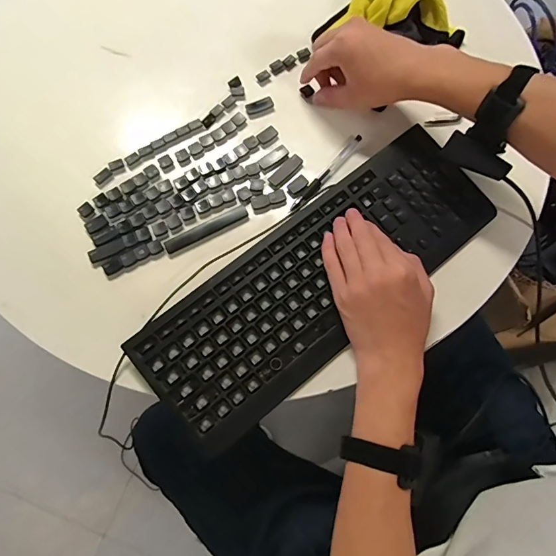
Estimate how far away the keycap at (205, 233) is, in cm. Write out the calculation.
Edges: (165, 249), (247, 210)
Physical size across the line of sight: about 10.4 cm
Apparent size = sqrt((247 - 165)^2 + (249 - 210)^2) = 91 px
Focal length: about 430 px
Depth = focal length * physical size / apparent size = 430 * 10.4 / 91 = 49.1 cm
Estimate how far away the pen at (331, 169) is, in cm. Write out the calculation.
Edges: (362, 137), (290, 212)
Physical size across the line of sight: about 12.5 cm
Apparent size = sqrt((362 - 290)^2 + (212 - 137)^2) = 104 px
Depth = focal length * physical size / apparent size = 430 * 12.5 / 104 = 51.7 cm
